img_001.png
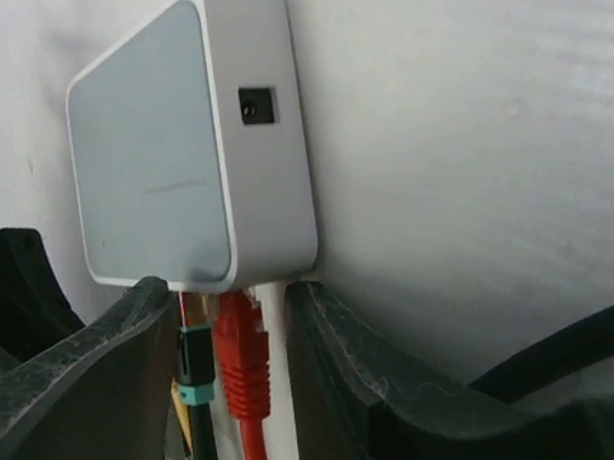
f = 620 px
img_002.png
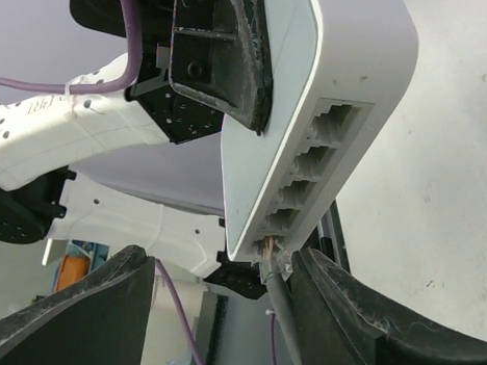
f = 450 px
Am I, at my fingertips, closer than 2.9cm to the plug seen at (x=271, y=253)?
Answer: yes
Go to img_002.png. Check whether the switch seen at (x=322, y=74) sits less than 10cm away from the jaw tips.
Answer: yes
